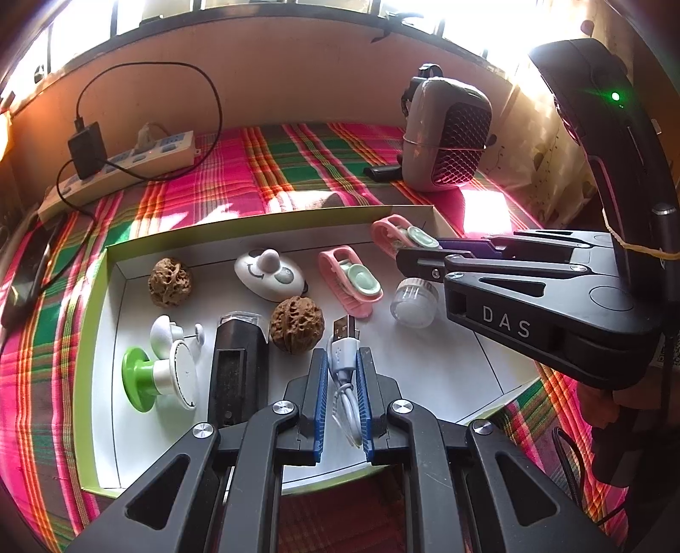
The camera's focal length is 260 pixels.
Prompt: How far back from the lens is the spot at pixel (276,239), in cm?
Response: 16.8 cm

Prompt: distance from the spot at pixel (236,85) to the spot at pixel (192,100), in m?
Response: 0.071 m

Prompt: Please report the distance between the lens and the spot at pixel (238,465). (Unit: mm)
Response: 52 mm

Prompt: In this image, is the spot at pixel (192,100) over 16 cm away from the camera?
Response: yes

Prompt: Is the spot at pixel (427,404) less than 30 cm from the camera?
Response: yes

